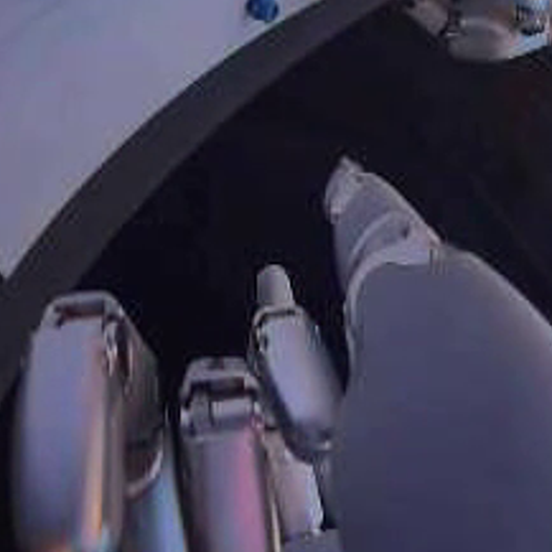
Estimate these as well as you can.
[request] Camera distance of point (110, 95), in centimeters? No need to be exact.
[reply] About 20 cm.
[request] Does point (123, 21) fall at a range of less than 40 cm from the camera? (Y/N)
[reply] Y.
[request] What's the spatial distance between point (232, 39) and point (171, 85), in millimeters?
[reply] About 62 mm.
